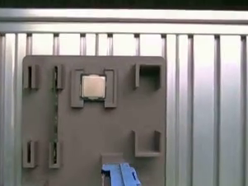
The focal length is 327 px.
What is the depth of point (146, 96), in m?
0.471
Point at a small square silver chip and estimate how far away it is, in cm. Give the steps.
Pixel: (94, 86)
Edge pixels: (93, 74), (93, 100)
Apparent span = 100 - 74 = 26 px
Real span ≈ 3.6 cm
Depth = focal length × real span / apparent span = 327 × 3.6 / 26 = 45.3 cm
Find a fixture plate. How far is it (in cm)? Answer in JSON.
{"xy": [91, 139], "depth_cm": 46.8}
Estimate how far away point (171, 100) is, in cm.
48.0
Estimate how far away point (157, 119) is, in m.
0.472
